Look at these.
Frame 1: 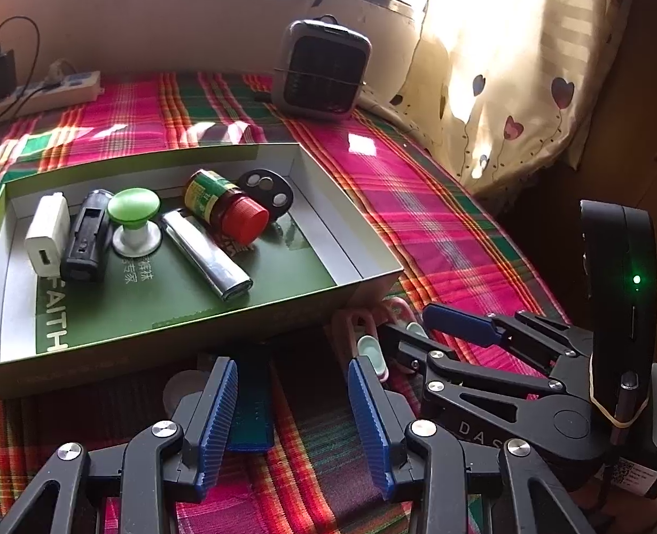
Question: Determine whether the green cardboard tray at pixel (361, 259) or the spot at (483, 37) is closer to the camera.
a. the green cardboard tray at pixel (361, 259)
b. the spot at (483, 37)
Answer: a

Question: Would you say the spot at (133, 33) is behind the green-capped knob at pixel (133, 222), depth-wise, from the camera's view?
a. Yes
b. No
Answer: a

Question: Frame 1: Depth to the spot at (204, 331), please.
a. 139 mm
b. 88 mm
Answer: a

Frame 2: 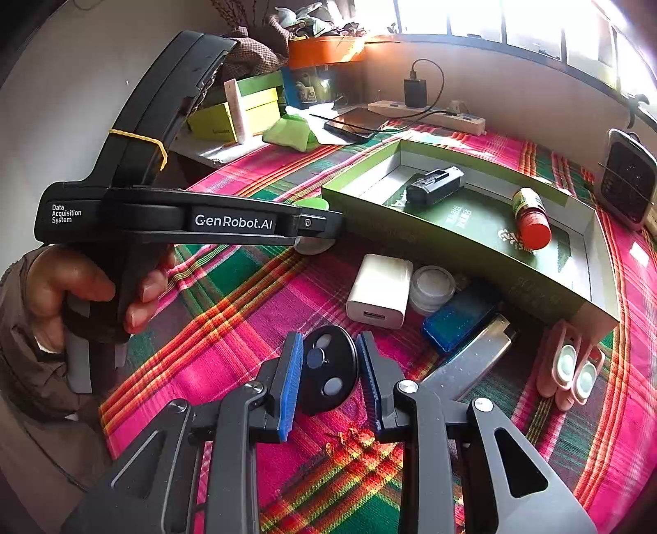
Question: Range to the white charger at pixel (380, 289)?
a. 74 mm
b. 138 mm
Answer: b

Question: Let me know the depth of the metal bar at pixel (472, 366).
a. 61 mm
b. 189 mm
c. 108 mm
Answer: c

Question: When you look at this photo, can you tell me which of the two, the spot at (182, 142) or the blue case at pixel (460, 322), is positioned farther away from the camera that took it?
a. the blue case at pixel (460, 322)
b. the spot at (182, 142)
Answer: b

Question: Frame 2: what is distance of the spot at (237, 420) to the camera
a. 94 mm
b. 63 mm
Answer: b

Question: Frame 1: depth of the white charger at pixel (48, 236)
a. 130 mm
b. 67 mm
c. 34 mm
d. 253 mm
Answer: a

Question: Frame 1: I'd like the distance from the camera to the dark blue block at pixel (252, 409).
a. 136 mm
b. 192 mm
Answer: a

